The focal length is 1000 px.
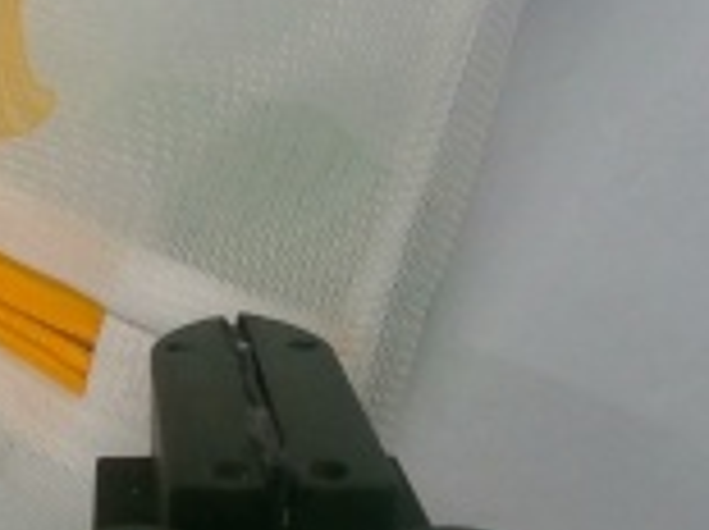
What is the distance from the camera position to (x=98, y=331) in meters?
0.101

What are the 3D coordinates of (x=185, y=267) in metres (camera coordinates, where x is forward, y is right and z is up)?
(0.103, -0.018, 0.000)

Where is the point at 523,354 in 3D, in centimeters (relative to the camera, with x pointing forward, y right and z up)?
(11.0, 1.7, -1.0)

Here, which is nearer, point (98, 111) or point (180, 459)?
point (180, 459)

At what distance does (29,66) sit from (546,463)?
81 millimetres

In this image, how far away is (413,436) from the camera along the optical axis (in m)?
0.107

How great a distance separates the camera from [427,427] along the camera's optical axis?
107 millimetres

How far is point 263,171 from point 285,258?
1.2cm

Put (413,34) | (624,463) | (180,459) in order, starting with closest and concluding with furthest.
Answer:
(180,459), (624,463), (413,34)

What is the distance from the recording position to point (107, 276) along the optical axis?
0.339 feet

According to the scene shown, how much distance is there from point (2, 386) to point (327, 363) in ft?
0.134

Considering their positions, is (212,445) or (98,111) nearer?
(212,445)

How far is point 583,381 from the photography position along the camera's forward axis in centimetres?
10.8

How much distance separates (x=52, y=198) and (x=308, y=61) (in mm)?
37

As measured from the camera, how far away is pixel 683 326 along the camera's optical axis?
0.110 metres

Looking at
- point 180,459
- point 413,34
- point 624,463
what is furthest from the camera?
point 413,34

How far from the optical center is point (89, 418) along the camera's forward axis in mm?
99

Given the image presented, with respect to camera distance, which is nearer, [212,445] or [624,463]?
[212,445]

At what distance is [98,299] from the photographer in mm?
102

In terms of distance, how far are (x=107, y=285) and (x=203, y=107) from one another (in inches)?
1.17

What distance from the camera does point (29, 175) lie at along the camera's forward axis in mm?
115

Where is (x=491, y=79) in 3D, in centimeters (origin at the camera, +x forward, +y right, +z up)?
(12.3, 1.5, 2.1)
